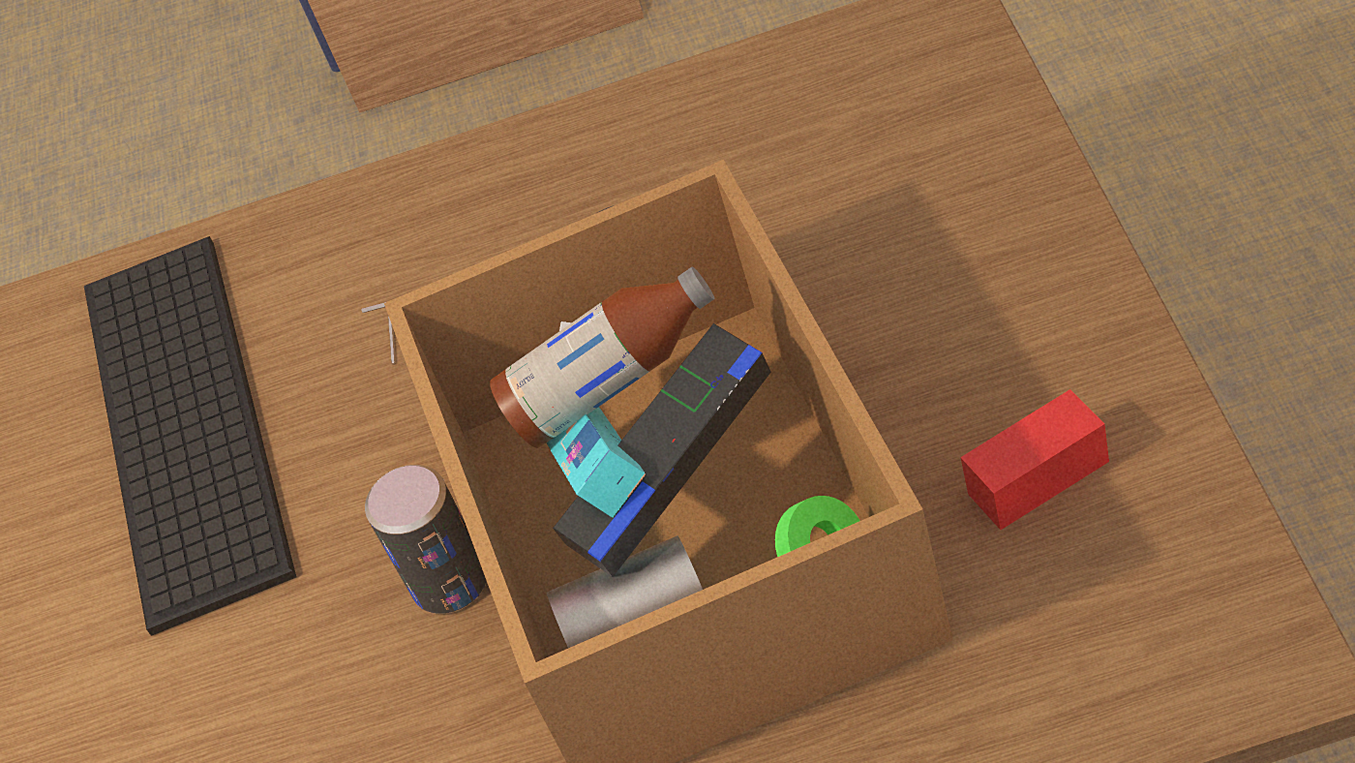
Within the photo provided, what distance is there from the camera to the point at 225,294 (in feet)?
6.632

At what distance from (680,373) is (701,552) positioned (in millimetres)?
171

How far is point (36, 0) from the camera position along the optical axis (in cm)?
355.2

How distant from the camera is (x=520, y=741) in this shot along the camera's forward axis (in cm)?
164.0

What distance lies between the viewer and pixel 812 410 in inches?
69.39

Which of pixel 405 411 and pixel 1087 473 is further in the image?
pixel 405 411

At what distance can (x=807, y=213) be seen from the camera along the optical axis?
1925 millimetres

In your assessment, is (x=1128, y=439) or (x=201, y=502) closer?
(x=1128, y=439)

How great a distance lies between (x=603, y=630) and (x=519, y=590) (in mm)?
110

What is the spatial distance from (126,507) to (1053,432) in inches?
31.64

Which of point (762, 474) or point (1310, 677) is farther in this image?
point (762, 474)

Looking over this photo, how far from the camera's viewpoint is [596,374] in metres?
1.610

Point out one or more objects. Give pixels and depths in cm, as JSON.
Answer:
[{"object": "box", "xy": [596, 462], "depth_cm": 156.8}, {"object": "can", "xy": [426, 538], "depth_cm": 165.3}]

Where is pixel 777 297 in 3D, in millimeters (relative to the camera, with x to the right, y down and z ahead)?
(79, -66, 1676)

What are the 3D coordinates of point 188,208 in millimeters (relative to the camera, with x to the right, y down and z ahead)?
(-718, -253, 3134)

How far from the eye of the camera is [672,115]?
2047 mm

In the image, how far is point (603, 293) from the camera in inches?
70.43

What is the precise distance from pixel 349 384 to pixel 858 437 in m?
0.561
